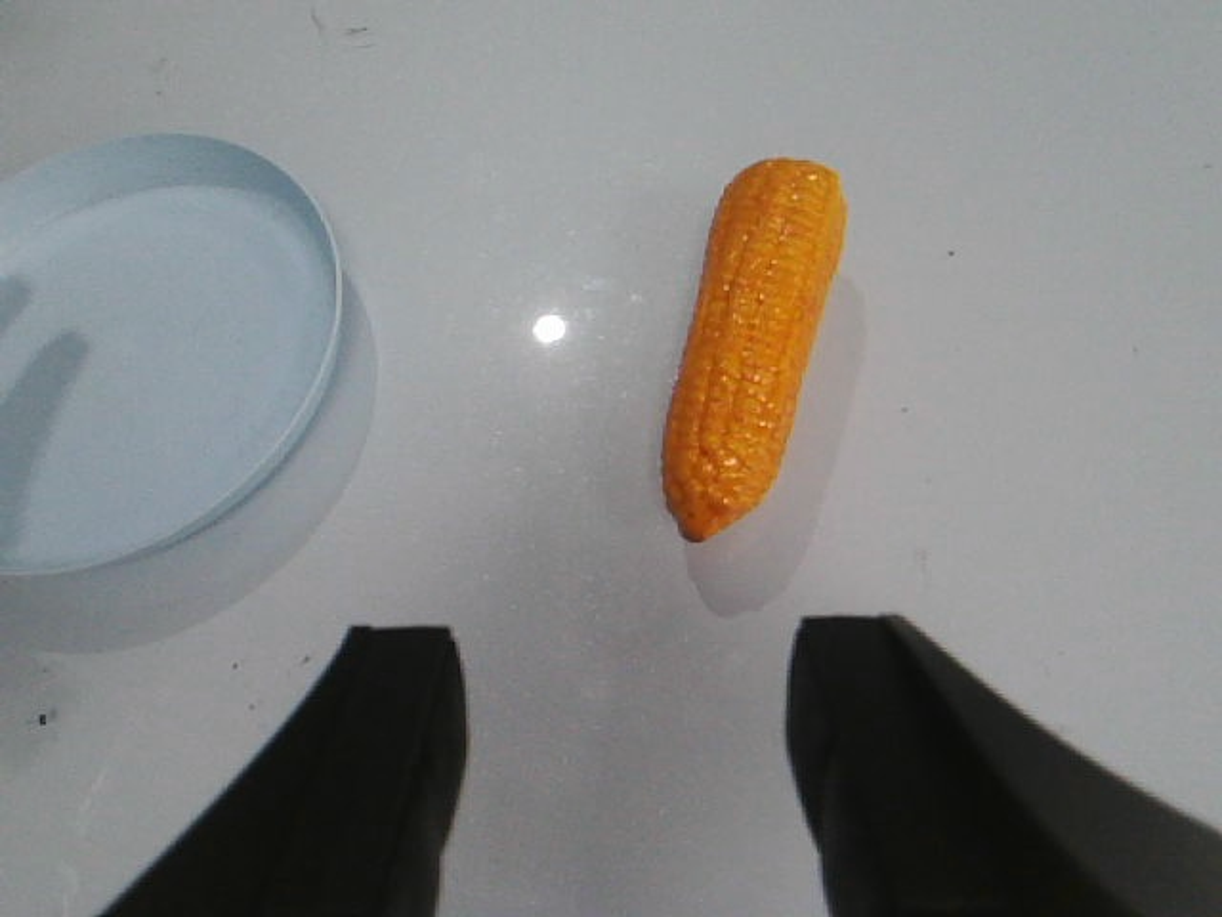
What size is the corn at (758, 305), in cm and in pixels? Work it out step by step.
Physical size: about 13.0 cm
Opposite edges: (700, 540), (795, 162)
Apparent size = sqrt((795 - 700)^2 + (540 - 162)^2) = 390 px
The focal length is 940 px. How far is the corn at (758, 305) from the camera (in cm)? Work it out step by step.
Depth = focal length * physical size / apparent size = 940 * 13.0 / 390 = 31.3 cm
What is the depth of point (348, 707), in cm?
8.7
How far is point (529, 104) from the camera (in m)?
0.399
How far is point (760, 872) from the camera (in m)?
0.267
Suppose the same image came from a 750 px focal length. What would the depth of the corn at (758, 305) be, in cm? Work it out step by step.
Depth = focal length * physical size / apparent size = 750 * 13.0 / 390 = 25.0 cm
